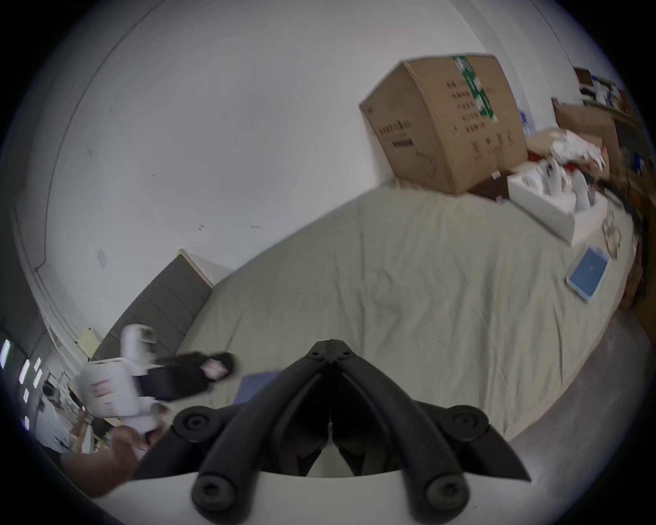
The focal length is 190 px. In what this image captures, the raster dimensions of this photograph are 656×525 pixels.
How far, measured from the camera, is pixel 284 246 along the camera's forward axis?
1.07 meters

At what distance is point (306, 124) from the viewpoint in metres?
0.91

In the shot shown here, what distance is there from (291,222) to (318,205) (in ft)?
0.66

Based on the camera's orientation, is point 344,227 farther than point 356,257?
Yes

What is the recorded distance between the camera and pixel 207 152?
2.979 ft

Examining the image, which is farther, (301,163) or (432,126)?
(301,163)

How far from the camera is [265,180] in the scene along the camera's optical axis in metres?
1.05

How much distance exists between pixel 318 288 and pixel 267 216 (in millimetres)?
778

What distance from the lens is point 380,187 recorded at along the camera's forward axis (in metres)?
1.06

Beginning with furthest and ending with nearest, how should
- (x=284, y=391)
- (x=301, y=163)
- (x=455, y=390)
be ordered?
(x=301, y=163)
(x=455, y=390)
(x=284, y=391)

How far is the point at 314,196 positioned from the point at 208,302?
94.9 cm

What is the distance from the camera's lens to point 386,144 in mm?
916

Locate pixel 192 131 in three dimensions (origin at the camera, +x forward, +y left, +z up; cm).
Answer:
(81.8, 83.6, 81.2)

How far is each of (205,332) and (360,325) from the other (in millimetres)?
757

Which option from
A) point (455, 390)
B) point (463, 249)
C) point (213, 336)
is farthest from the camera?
point (213, 336)

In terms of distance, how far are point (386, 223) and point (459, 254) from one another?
0.33 metres

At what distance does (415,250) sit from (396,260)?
0.197 feet

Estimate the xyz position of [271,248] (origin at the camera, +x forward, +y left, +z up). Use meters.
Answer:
(1.208, 0.362, 0.093)

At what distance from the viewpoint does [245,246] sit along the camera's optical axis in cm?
123.7

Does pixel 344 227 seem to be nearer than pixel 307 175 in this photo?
Yes

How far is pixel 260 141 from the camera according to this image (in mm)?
929

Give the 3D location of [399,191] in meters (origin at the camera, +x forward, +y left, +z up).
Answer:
(0.863, -0.347, 0.346)

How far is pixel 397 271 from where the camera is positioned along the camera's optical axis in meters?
0.45
